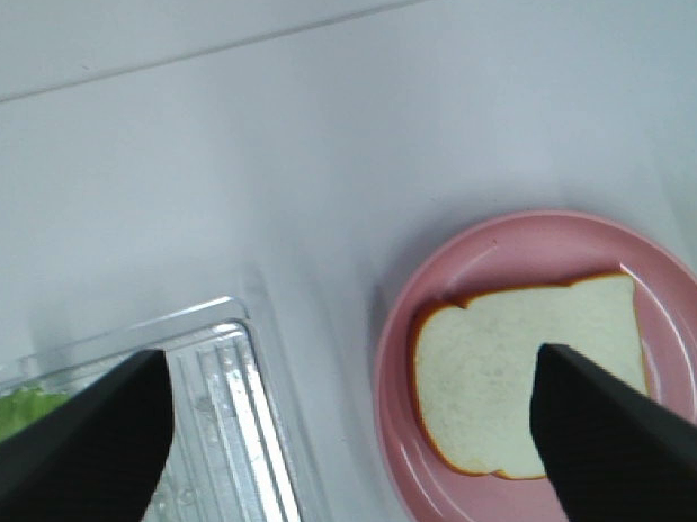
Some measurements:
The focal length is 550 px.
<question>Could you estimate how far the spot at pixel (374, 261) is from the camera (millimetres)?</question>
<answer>~338 millimetres</answer>
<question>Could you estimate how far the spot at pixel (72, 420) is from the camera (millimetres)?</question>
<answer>~88 millimetres</answer>
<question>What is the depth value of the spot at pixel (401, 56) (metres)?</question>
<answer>~0.345 metres</answer>
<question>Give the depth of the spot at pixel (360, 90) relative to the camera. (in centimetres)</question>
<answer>~34.3 centimetres</answer>
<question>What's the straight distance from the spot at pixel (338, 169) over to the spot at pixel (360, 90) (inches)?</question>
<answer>~2.0 inches</answer>
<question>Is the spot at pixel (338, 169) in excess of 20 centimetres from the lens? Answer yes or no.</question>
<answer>Yes</answer>
